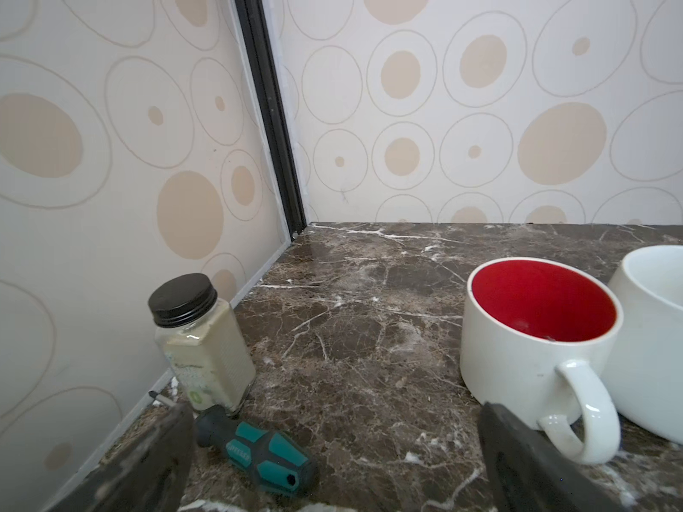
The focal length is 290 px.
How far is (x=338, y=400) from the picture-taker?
0.767 ft

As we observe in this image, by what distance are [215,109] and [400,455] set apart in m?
0.437

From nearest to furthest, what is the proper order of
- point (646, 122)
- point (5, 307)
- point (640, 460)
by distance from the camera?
1. point (640, 460)
2. point (5, 307)
3. point (646, 122)

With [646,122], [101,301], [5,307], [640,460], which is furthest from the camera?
[646,122]

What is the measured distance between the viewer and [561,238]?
0.386 metres

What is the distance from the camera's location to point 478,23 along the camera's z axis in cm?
38.1

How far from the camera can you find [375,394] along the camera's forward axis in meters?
0.234

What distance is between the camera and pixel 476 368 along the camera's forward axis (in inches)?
7.96

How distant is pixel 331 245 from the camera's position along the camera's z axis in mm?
460

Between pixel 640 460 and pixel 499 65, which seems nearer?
pixel 640 460

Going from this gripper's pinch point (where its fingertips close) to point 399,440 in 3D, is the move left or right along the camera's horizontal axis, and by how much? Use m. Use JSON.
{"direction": "right", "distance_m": 0.042}

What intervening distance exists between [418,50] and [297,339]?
15.98 inches

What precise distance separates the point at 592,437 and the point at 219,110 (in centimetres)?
48.6

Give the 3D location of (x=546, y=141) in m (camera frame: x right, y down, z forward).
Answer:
(0.297, -0.155, 0.418)

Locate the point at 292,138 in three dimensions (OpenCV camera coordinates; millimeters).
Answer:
(-91, -200, 526)

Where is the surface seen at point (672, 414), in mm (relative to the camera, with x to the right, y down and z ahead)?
(194, 87, 169)

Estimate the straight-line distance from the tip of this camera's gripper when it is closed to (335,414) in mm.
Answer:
146

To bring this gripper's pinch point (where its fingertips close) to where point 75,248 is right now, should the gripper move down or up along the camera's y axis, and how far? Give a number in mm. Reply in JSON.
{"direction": "up", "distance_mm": 58}

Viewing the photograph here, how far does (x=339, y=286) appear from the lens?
0.366 meters

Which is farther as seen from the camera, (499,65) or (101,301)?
(499,65)

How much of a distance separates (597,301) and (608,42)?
1.173 ft

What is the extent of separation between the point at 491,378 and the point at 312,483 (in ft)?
0.430

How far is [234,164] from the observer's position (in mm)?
439

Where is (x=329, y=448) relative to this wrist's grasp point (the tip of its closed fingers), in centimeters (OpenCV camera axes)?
(-0.7, 7.8, 11.0)

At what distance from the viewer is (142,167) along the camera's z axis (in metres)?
0.305

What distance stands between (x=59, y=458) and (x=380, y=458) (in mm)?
273

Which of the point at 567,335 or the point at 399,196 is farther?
the point at 399,196
